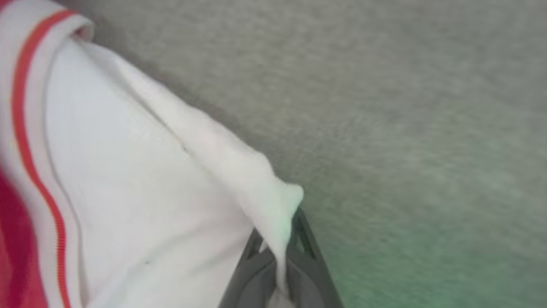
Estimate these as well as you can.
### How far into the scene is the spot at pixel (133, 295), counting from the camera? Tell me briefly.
In camera coordinates, the spot at pixel (133, 295) has a depth of 115 mm.

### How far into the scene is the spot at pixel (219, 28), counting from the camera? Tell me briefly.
In camera coordinates, the spot at pixel (219, 28) has a depth of 113 mm.

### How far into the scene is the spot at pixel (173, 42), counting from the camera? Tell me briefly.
In camera coordinates, the spot at pixel (173, 42) has a depth of 116 mm.

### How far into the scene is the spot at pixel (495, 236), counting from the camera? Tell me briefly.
In camera coordinates, the spot at pixel (495, 236) has a depth of 86 mm.

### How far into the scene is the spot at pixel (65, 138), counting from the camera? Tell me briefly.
In camera coordinates, the spot at pixel (65, 138) has a depth of 117 mm.

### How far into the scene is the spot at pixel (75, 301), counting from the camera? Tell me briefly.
In camera coordinates, the spot at pixel (75, 301) has a depth of 118 mm.

